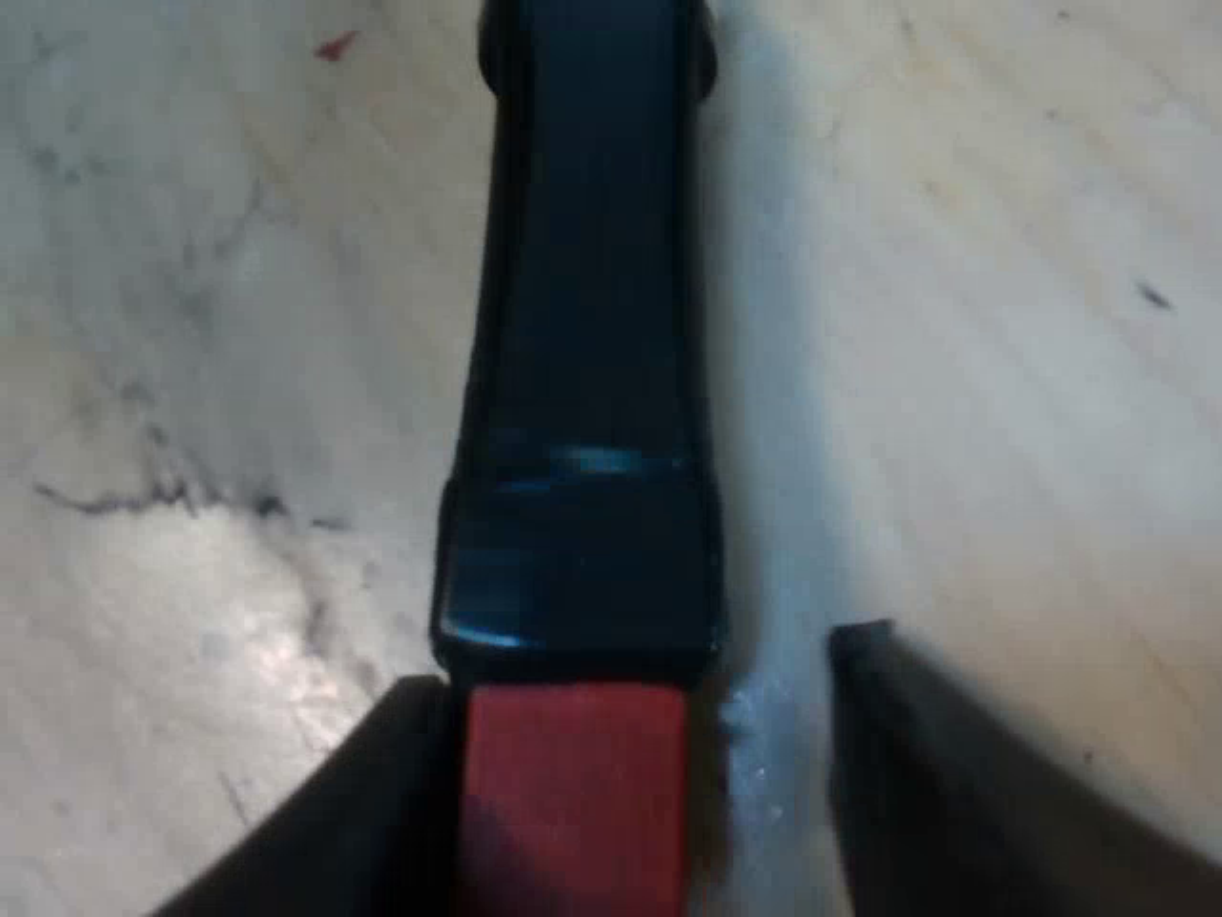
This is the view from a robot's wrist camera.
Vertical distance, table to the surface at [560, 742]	22 millimeters
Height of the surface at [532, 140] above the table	20 millimeters
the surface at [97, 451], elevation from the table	0 millimeters
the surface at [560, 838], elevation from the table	23 millimeters
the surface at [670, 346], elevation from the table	25 millimeters
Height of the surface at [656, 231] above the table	24 millimeters
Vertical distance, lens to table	126 millimeters
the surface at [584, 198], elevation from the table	23 millimeters
